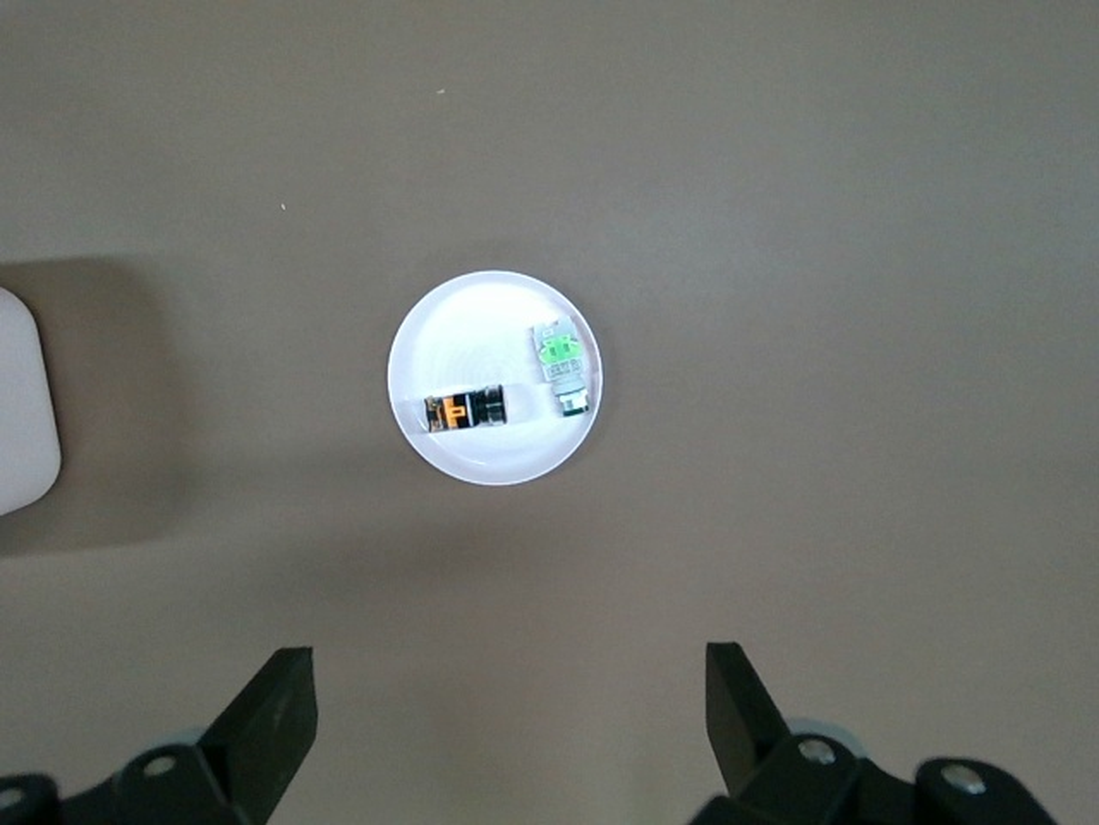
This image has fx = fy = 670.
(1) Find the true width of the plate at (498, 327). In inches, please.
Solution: Approximately 7.4 in.
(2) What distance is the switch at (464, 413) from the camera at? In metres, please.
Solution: Approximately 0.585 m.
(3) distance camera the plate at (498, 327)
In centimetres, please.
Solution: Approximately 58.0 cm.
